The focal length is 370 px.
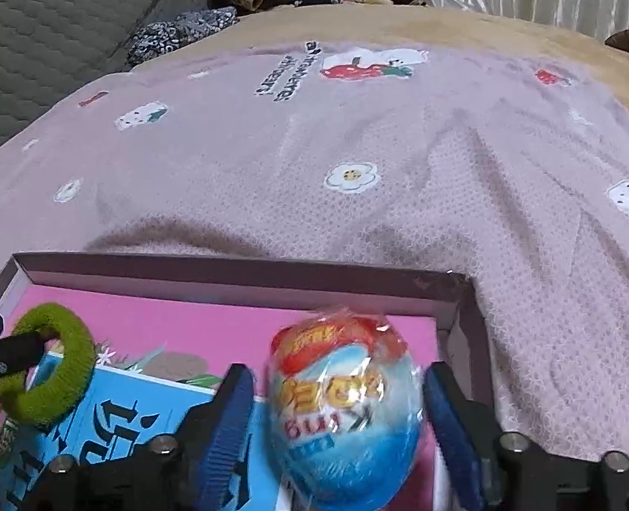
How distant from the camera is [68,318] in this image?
0.175 m

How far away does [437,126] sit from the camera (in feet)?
0.932

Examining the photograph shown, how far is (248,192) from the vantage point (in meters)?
0.245

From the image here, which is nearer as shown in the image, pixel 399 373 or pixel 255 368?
pixel 399 373

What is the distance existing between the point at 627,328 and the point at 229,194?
25.8 cm

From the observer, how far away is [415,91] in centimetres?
35.1

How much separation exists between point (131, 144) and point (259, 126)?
14.3 cm

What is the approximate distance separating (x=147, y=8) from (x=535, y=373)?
1273mm

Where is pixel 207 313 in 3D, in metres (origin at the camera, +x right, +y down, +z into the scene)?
(-0.057, 0.030, 0.187)

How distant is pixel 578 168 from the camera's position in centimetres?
23.5

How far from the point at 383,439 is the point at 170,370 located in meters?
0.117

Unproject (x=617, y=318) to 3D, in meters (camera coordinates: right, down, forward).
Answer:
(0.160, 0.031, 0.145)

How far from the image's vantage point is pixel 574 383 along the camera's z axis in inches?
5.06

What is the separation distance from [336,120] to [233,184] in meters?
0.116

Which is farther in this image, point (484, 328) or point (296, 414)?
point (484, 328)

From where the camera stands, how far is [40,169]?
0.359 meters

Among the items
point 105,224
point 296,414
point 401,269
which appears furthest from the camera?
point 105,224

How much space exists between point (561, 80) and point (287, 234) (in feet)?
1.529

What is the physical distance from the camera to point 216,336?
17.7 cm

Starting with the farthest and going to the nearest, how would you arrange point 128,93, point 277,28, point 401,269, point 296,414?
point 277,28, point 128,93, point 401,269, point 296,414

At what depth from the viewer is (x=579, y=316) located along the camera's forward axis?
15.1cm

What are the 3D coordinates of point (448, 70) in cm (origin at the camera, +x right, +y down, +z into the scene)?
(16.6, -24.1, 41.0)
